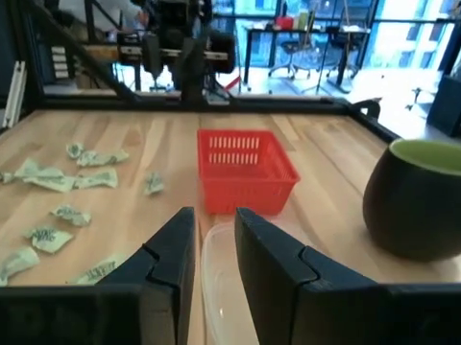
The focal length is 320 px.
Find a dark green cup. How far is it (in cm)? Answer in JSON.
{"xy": [433, 195], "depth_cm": 26.8}
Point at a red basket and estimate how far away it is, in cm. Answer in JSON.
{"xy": [247, 171], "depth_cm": 47.1}
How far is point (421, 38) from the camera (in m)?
3.723
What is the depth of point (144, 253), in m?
0.072
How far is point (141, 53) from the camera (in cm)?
48.6
